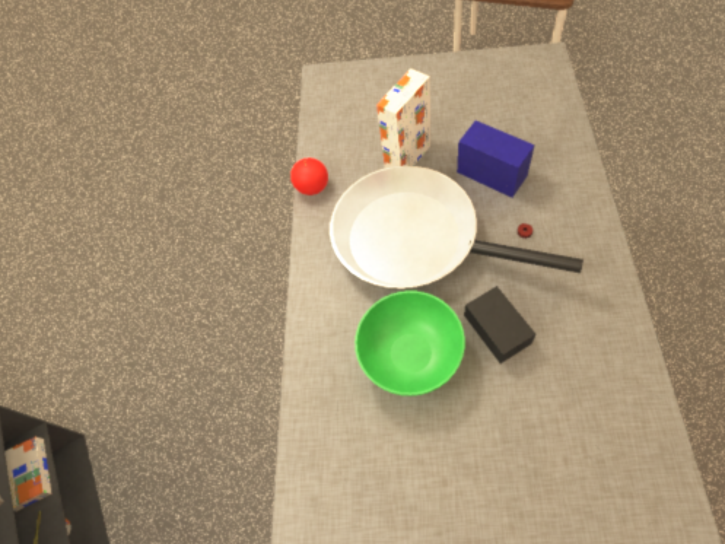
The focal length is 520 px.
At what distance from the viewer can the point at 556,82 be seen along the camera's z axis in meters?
1.017

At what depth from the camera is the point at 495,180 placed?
88.5 cm

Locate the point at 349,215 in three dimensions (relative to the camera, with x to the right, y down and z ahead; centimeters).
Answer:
(-2.2, -9.9, 89.9)

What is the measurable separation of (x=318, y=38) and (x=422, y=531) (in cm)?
239.2

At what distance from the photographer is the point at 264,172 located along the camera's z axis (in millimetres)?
2154

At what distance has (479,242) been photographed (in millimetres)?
808

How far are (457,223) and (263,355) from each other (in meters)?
1.079

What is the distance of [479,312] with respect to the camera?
0.757 m

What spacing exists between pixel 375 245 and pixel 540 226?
282mm

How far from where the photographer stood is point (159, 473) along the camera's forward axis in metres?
1.625

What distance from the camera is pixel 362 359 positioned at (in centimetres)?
74.7

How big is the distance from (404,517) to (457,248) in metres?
0.412

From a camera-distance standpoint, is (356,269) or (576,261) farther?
(356,269)

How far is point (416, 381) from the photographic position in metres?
0.755

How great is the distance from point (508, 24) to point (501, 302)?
2.132 meters

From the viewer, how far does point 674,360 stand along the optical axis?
157.9 cm

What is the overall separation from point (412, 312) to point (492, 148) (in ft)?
1.013

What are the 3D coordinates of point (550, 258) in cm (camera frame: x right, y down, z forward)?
(28.1, -2.0, 75.7)

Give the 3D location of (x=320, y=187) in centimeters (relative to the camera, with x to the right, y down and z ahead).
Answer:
(-7.4, -15.0, 92.0)
